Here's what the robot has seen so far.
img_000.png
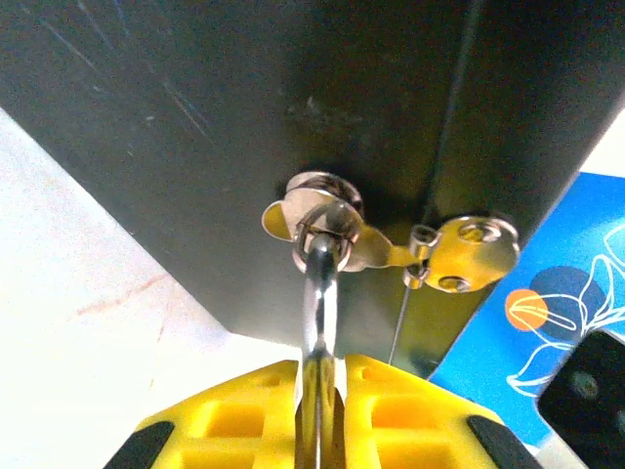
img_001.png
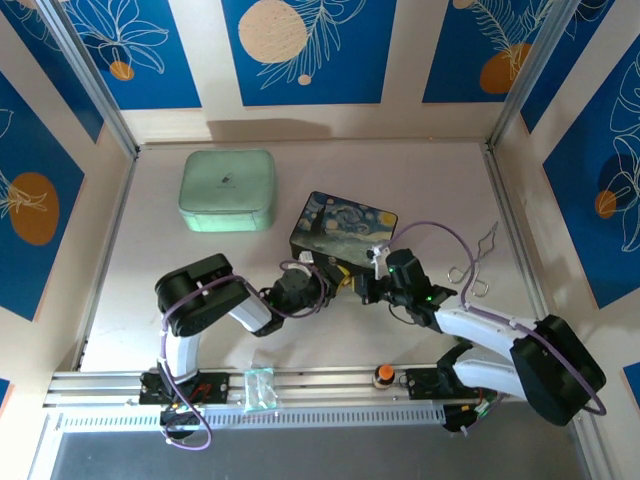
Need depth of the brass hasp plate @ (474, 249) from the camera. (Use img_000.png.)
66 mm.

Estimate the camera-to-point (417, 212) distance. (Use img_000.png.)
63 mm.

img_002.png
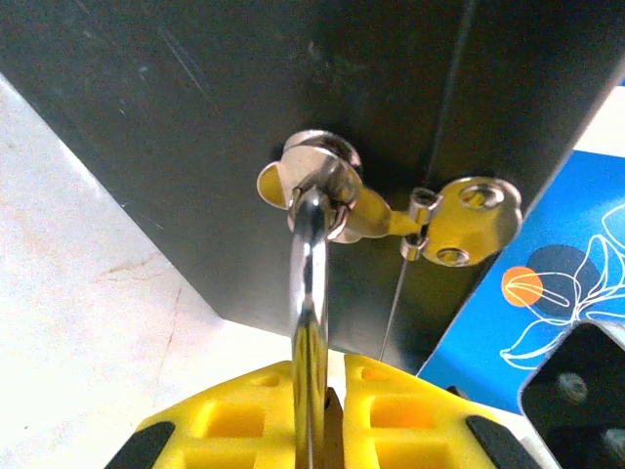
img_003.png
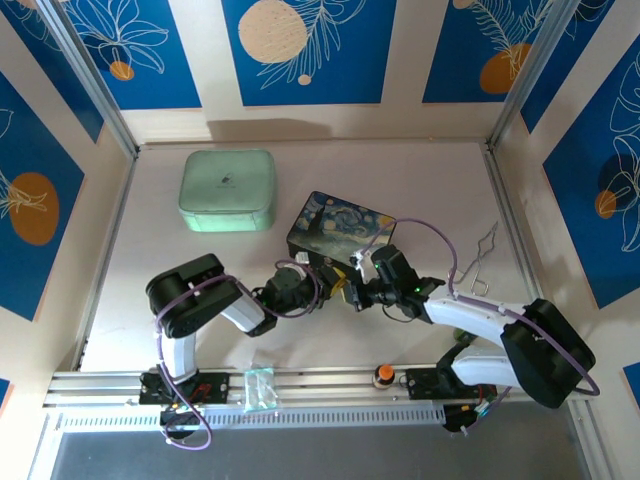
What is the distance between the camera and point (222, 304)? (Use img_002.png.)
147 mm.

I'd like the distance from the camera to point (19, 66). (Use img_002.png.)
61 mm.

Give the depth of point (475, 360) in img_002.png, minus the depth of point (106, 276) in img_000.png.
495 mm.

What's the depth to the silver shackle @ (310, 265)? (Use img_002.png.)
50 mm.

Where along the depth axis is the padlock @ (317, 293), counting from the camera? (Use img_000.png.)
64 mm.

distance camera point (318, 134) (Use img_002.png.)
57 mm.

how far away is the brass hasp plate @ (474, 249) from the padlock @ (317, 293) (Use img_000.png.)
28 mm.

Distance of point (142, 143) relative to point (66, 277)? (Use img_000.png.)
40 mm.

